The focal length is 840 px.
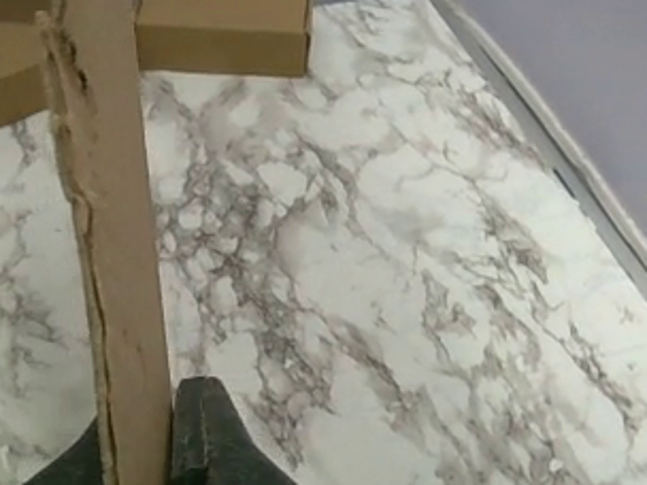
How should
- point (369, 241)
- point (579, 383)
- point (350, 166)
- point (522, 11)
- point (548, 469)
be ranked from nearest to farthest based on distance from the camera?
point (548, 469)
point (579, 383)
point (369, 241)
point (350, 166)
point (522, 11)

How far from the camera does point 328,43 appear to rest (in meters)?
0.936

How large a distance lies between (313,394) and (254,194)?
217 millimetres

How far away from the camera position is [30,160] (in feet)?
2.551

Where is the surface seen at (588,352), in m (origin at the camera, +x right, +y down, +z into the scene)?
(0.206, 0.087, 0.686)

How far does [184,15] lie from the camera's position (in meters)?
0.863

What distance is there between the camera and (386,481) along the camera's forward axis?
1.943 feet

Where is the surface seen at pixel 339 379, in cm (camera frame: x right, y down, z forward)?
(1.1, 10.5, 64.5)

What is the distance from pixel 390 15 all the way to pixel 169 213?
1.283 feet

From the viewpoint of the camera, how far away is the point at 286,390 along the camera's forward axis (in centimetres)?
63.4

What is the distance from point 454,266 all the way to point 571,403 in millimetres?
149

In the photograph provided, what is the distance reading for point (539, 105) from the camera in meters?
0.884

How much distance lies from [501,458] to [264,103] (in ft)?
1.403

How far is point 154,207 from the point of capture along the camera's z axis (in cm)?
74.9

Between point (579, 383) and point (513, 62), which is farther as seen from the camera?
point (513, 62)

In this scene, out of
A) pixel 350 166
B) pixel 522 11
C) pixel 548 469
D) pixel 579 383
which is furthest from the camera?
pixel 522 11

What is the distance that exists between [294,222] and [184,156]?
0.132m

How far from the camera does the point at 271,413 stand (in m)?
0.618

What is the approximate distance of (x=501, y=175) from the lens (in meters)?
0.817

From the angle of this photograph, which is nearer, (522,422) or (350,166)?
(522,422)

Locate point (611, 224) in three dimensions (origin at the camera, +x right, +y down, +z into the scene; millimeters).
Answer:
(253, -15, 786)

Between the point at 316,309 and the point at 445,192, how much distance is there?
187 millimetres

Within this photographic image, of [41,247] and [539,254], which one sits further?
[539,254]
